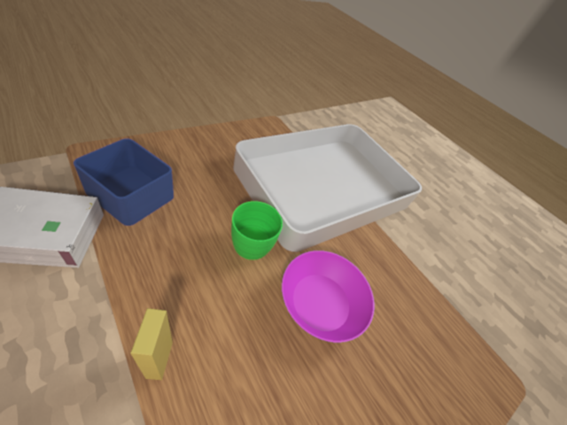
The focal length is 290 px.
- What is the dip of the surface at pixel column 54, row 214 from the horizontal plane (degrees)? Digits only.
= 0
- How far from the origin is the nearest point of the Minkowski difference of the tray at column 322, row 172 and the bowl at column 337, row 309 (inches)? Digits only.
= 1
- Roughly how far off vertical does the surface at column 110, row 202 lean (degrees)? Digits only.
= 0
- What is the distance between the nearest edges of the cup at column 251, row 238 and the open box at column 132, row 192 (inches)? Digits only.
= 5
